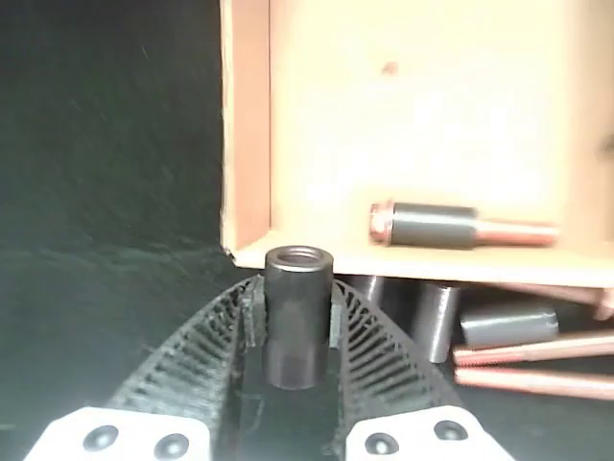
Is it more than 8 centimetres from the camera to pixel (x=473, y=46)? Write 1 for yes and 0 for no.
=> 1
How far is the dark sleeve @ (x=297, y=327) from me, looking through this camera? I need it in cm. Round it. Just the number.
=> 12
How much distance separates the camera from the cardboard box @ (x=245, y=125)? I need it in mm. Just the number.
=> 194
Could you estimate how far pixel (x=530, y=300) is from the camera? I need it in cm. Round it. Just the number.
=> 20
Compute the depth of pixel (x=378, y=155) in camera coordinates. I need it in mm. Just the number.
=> 216
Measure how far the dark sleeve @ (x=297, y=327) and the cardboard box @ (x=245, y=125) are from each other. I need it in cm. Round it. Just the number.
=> 10
